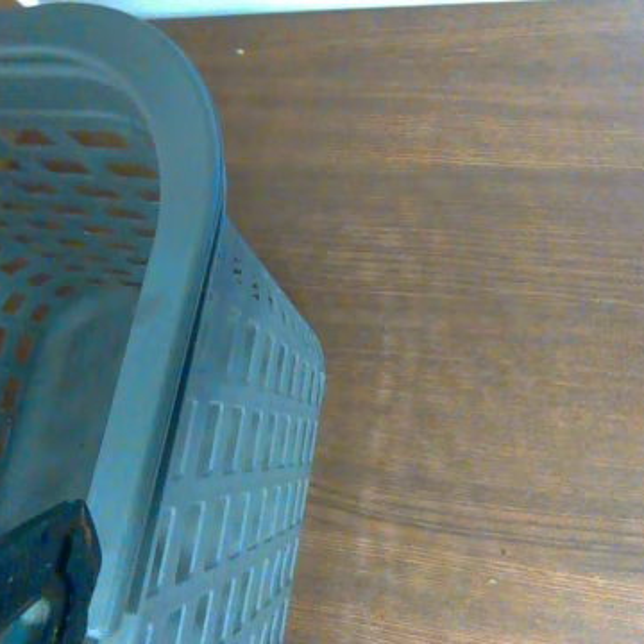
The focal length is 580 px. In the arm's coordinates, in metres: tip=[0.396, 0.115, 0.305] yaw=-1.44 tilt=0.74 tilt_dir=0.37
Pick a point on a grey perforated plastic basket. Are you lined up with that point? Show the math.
Grey perforated plastic basket: pixel (68, 349)
Where the gripper would land if it went straight down: (482, 489)
Error right in the picture: about -0.316 m
Error up in the picture: about 0.100 m
Picture right, in the arm's axes = (cos(yaw), sin(yaw)) = (cos(-1.44), sin(-1.44)) = (0.130, -0.991)
Picture up, in the arm's axes = (-sin(yaw), cos(yaw)) = (0.991, 0.130)
Move = error right * picture right + error up * picture up = -0.316 * (0.130, -0.991) + 0.100 * (0.991, 0.130) = (0.058, 0.326) m
New position = tip + move = (0.396, 0.115) + (0.058, 0.326) = (0.454, 0.441) m
Distance to move = sqrt(0.058^2 + 0.326^2) = 0.331 m
Lined up (within 0.02 m)? 0.331 >= 0.02, so no
